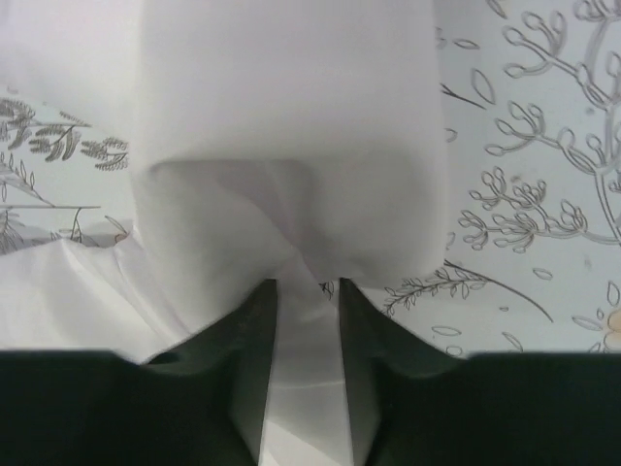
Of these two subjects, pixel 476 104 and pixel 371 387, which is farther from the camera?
pixel 476 104

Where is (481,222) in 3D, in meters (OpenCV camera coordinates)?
(0.059, -0.005, 0.131)

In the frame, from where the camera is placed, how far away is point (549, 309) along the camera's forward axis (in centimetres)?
14.0

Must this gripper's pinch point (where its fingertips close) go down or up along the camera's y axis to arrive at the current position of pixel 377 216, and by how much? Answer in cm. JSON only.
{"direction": "up", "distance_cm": 2.6}

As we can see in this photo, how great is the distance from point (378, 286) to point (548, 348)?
0.07 meters

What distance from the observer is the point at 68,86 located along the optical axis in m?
0.14

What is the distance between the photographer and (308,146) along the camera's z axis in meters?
0.12

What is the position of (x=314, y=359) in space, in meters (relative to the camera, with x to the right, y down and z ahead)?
(0.002, 0.053, 0.165)

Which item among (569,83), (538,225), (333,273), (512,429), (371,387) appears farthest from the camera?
(333,273)

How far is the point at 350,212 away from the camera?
131 mm

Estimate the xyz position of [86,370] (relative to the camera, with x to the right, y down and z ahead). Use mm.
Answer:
(-20, 12, 33)

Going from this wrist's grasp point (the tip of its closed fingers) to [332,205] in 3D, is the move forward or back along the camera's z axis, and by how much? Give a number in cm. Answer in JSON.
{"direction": "back", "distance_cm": 1.9}

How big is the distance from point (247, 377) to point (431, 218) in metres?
0.08

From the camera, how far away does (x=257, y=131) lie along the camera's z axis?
0.394ft

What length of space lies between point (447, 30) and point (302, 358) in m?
0.13

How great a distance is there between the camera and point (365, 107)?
112 millimetres

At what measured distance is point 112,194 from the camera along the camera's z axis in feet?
0.54

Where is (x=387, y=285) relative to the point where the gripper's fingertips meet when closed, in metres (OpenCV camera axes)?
(0.032, 0.000, 0.003)

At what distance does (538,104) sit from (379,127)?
0.152 ft

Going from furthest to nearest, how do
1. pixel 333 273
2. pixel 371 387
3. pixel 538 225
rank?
pixel 333 273
pixel 538 225
pixel 371 387

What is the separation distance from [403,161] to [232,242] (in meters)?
0.07

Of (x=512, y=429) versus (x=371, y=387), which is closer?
(x=512, y=429)

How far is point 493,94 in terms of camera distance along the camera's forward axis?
11.2cm

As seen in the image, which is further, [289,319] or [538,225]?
[289,319]

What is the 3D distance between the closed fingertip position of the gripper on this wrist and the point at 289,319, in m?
0.02

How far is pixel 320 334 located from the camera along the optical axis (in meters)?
0.16

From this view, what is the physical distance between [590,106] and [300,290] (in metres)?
0.11
